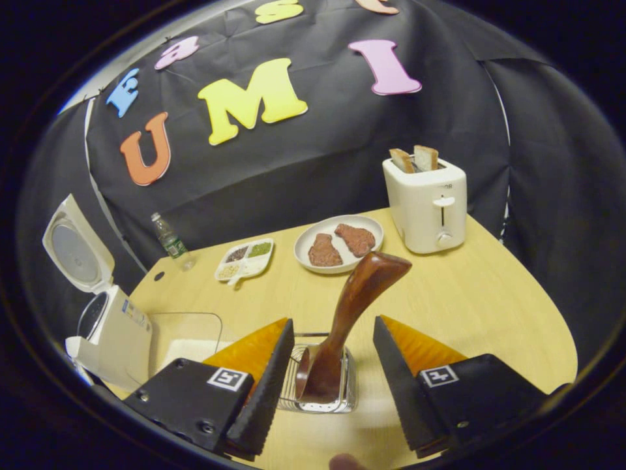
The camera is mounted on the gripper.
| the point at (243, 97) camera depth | 523 mm |
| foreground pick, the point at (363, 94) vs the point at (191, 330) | the point at (191, 330) |
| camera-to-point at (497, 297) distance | 204 mm |
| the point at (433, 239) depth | 320 mm |
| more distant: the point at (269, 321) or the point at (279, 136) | the point at (279, 136) |
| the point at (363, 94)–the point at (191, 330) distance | 834 mm |
